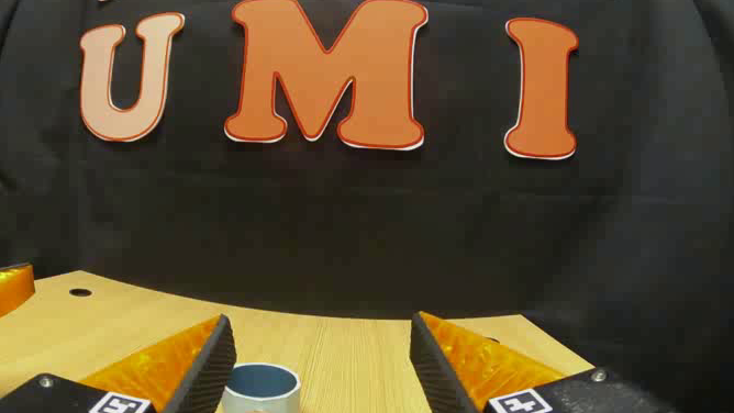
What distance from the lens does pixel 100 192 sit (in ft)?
1.907

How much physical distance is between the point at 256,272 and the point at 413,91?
1.595ft

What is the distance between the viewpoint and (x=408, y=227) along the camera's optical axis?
2.111 feet

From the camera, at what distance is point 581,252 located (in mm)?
662

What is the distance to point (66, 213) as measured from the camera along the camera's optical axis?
1.752 ft

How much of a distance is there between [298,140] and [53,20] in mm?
685

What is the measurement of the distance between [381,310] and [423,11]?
64.9 centimetres

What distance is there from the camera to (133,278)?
63.8 centimetres

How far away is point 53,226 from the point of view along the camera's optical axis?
0.513 meters

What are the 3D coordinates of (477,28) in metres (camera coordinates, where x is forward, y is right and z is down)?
(0.543, 0.216, -0.358)

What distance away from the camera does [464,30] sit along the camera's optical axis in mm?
544

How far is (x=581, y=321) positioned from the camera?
0.696 m

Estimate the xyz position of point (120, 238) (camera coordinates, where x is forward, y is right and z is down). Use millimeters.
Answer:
(612, -518, 95)

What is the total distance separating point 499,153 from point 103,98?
79.5 cm

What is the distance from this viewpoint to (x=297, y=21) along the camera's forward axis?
52.6 cm

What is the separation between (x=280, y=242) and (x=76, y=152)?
49.4 centimetres

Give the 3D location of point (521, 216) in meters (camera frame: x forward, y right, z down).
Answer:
(0.639, 0.302, 0.029)

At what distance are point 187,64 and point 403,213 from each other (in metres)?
0.515

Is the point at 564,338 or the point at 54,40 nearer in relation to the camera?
the point at 54,40
